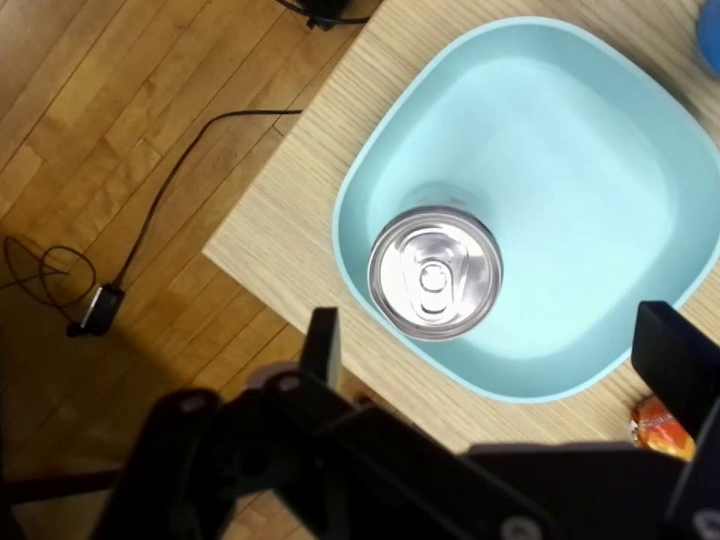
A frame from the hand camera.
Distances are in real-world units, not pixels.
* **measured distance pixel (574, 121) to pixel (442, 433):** 0.210 meters
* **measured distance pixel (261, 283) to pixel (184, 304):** 0.879 meters
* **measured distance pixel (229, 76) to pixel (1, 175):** 0.541 meters
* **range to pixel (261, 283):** 0.355 meters
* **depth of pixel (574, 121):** 0.300 meters
